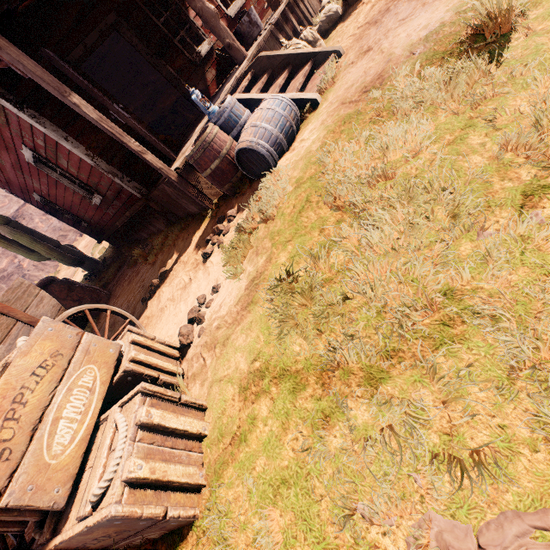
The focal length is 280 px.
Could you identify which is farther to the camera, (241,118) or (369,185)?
(241,118)

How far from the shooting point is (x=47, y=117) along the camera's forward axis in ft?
16.3

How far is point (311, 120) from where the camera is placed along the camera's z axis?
385 centimetres

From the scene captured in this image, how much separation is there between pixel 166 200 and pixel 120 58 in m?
12.3

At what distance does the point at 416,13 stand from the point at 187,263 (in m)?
4.43

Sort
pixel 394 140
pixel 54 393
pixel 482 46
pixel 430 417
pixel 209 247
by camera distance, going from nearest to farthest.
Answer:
pixel 430 417
pixel 54 393
pixel 394 140
pixel 482 46
pixel 209 247

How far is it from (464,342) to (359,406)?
61 cm

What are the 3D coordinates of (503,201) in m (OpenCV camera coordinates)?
(1.31, -0.42, 1.58)

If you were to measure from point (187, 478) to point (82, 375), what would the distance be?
105 cm

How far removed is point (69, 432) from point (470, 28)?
4490 millimetres

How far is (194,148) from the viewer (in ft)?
12.5

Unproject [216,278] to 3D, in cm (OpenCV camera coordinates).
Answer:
(-68, 4, 324)

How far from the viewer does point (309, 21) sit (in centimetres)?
657

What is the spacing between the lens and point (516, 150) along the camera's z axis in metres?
1.71

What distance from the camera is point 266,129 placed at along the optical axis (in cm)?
356

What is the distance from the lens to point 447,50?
250 centimetres

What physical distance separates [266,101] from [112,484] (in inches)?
168

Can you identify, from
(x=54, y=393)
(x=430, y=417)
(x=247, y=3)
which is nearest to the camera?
(x=430, y=417)

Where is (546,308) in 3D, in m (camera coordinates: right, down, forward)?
(1.24, 0.15, 1.25)

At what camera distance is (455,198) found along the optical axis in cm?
161

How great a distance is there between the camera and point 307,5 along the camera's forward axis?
6.52 meters

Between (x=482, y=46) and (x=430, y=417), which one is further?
(x=482, y=46)

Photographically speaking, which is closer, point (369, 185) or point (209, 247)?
point (369, 185)
